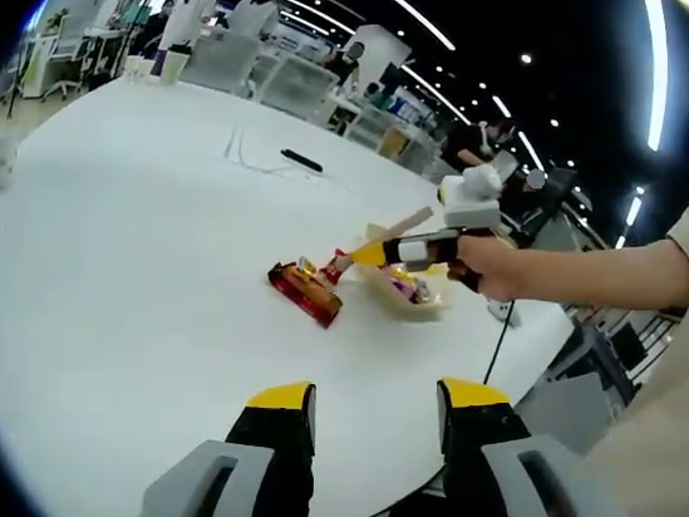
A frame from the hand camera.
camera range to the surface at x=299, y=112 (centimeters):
169.6
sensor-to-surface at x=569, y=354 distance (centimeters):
213.1
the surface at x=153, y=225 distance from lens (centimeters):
26.7
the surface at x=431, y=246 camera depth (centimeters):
28.4
